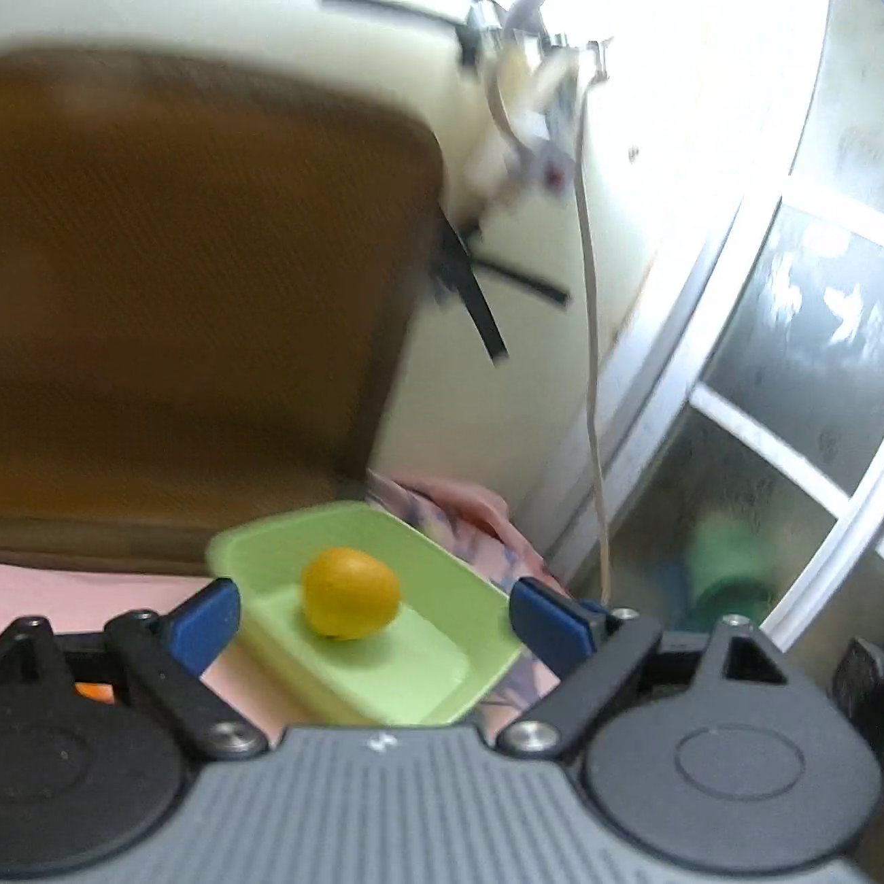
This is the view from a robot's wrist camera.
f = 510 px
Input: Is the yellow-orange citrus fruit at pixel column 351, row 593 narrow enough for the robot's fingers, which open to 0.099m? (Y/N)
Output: Y
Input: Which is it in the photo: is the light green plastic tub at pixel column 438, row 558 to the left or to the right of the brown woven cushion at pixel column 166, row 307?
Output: Right
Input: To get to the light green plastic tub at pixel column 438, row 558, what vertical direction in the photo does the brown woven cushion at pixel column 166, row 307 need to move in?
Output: Down
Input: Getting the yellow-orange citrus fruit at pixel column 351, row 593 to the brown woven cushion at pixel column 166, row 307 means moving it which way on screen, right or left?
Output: Left
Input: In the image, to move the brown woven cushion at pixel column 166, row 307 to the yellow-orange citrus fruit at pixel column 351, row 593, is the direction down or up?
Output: Down
